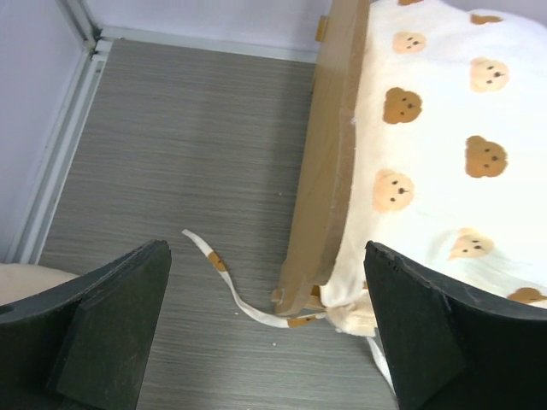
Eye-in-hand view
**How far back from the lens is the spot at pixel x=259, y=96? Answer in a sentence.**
The camera sees the spot at pixel x=259, y=96 at a depth of 0.497 m.

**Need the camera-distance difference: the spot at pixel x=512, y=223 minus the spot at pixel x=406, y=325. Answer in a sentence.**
The spot at pixel x=512, y=223 is farther from the camera than the spot at pixel x=406, y=325 by 0.160 m.

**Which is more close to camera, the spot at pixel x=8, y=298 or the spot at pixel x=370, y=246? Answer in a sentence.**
Checking the spot at pixel x=8, y=298 against the spot at pixel x=370, y=246, the one with less depth is the spot at pixel x=370, y=246.

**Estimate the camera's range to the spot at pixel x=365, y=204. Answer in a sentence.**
The distance between the lens and the spot at pixel x=365, y=204 is 0.286 m.

